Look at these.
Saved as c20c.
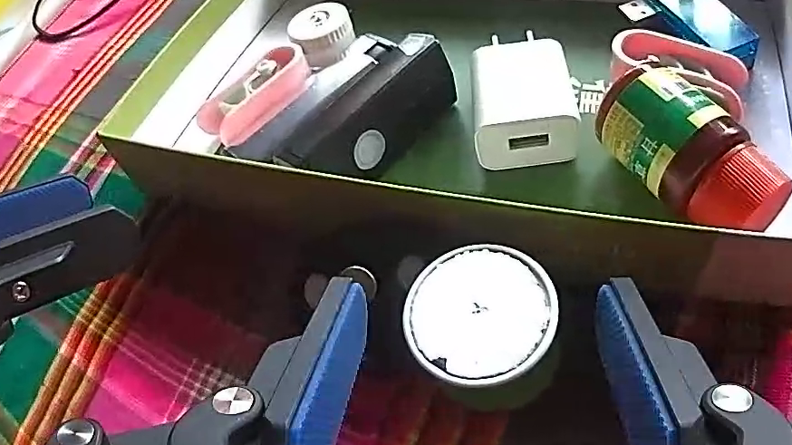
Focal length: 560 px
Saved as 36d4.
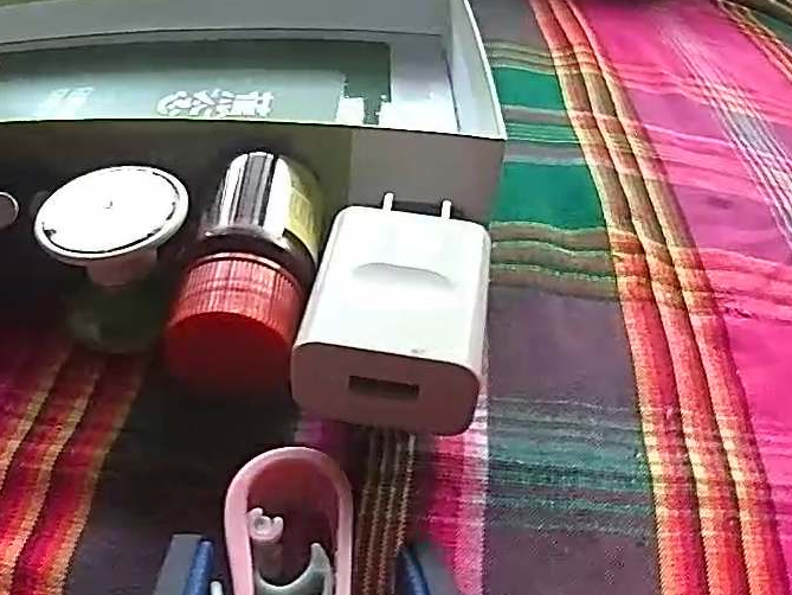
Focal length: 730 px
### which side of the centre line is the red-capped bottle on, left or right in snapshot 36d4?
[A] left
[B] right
A

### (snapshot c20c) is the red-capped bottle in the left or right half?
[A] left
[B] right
B

